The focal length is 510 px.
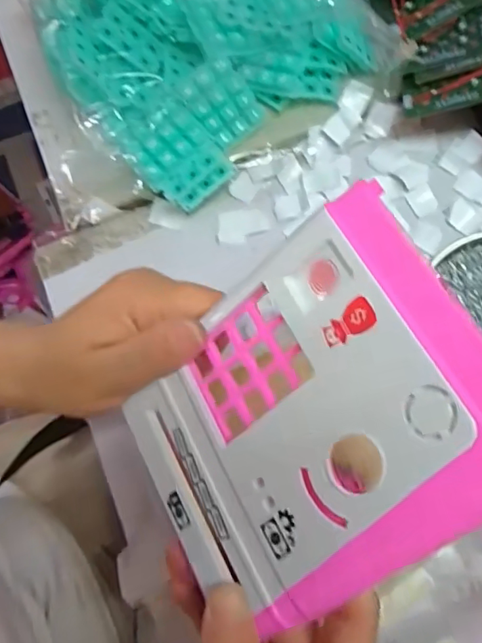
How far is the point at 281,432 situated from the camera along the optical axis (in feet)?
0.668

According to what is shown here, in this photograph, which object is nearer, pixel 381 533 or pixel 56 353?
pixel 381 533

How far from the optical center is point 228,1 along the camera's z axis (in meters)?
0.379

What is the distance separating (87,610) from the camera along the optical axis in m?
0.379

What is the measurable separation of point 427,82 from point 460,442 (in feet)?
0.989

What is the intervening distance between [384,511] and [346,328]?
2.64 inches

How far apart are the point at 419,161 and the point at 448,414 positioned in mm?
284

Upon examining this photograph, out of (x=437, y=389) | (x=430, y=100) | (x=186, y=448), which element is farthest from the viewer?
(x=430, y=100)

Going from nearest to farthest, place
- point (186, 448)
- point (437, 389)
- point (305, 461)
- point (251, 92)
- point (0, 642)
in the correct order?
point (437, 389)
point (305, 461)
point (186, 448)
point (0, 642)
point (251, 92)

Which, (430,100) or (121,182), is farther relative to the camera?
(121,182)

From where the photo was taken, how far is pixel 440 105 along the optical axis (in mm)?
347

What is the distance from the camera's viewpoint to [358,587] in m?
0.191

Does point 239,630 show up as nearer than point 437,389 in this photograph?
No

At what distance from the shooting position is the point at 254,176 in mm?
402

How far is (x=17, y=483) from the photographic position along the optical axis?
44.0cm

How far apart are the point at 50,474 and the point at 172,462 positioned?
9.45 inches

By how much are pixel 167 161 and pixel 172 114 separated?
0.123ft

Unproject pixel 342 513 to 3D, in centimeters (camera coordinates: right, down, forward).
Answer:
(4.0, 7.1, 18.5)

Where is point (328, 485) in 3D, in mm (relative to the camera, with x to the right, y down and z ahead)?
(35, 62, 189)

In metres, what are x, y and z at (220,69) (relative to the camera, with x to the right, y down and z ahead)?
(-0.009, -0.186, 0.379)

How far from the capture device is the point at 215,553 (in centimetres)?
22.4

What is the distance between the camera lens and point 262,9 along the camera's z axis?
37.8 centimetres
